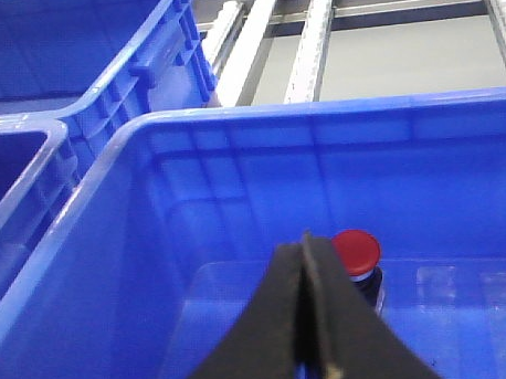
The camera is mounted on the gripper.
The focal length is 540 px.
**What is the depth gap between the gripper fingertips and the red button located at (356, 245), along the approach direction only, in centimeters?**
23.5 cm

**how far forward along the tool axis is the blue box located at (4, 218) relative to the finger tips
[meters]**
0.205 m

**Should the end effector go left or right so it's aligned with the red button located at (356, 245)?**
Right

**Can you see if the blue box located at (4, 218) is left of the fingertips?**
Yes

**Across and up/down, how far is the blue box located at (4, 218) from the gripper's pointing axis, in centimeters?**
18.5 cm left, 10.0 cm down

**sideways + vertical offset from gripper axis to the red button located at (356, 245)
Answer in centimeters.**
4.0 cm right, 13.9 cm down

